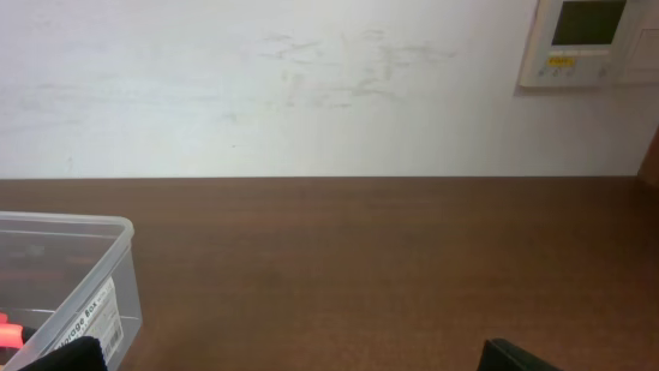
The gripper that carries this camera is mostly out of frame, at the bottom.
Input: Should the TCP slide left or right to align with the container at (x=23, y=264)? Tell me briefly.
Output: Left for the container.
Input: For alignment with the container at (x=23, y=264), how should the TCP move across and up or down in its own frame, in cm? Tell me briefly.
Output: You'd move 23.4 centimetres to the left and 10.8 centimetres down.
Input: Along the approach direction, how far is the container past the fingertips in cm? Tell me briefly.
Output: The container is 21.5 centimetres ahead.
